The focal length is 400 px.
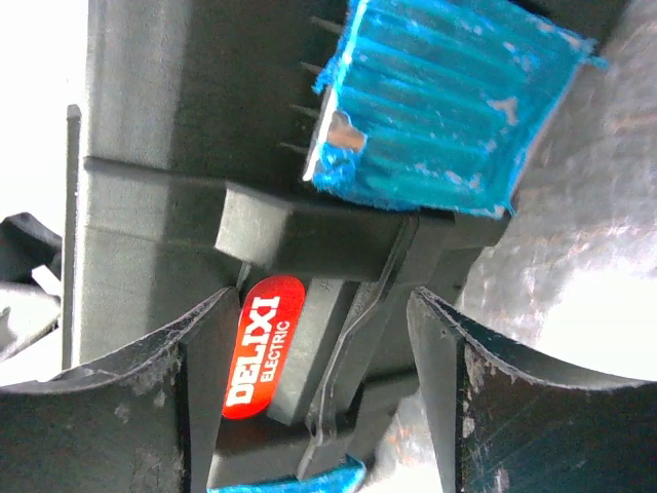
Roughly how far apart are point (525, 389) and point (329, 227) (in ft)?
0.275

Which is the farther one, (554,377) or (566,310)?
(566,310)

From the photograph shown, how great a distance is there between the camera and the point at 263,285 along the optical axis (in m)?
0.150

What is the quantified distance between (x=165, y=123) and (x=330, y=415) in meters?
0.141

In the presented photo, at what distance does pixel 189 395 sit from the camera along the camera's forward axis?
96 millimetres

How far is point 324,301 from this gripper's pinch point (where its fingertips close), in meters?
0.011

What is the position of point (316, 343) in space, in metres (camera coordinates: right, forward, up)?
(-0.004, 0.167, -0.040)

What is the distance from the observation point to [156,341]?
0.095 metres

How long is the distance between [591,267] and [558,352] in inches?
1.82

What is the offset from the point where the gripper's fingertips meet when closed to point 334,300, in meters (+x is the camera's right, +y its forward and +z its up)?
(0.005, 0.009, -0.003)

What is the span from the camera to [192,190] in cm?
12.7

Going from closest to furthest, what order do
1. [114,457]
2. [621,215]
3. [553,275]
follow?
[114,457], [621,215], [553,275]

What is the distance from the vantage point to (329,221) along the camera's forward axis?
0.134 m

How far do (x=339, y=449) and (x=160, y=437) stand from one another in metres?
0.135

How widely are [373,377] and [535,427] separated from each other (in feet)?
0.552

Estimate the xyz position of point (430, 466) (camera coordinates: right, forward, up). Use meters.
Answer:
(0.070, 0.270, -0.148)

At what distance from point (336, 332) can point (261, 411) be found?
53 mm

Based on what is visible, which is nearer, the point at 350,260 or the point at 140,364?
the point at 140,364

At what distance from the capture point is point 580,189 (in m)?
0.196

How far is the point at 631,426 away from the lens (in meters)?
0.046

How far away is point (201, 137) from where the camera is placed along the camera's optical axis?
4.83 inches

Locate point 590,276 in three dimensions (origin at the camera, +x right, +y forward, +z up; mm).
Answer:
(127, 191, -14)

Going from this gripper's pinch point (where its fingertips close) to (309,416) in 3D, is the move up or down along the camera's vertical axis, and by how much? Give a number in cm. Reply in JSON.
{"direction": "down", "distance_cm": 6.0}

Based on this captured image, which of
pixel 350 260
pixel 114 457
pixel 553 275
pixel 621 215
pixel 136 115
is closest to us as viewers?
pixel 114 457

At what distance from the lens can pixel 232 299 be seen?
14.2 centimetres

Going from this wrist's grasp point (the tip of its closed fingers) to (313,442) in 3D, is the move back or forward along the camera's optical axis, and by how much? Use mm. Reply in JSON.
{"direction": "forward", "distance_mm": 37}
